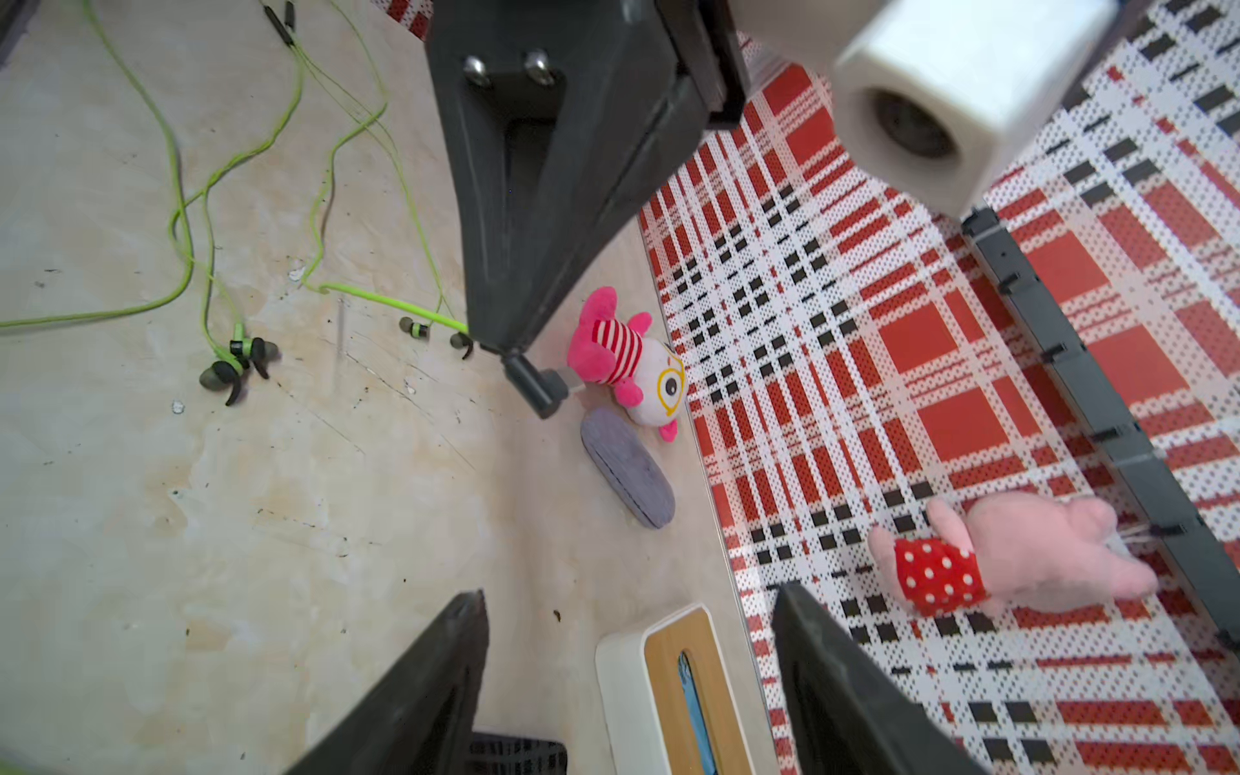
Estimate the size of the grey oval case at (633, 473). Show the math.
Physical span: about 15.7 cm
Opposite edges: (591, 410), (667, 524)
Span in the image = sqrt((667 - 591)^2 + (524 - 410)^2) = 137 px
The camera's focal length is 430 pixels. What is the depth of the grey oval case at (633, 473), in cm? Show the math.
Distance from the camera = focal length * physical span / span in the image = 430 * 15.7 / 137 = 49.3 cm
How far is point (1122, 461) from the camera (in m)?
0.40
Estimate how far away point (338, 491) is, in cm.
31.0
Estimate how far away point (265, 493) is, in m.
0.28
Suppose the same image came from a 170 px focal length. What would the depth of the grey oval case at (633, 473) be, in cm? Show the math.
Distance from the camera = focal length * physical span / span in the image = 170 * 15.7 / 137 = 19.5 cm
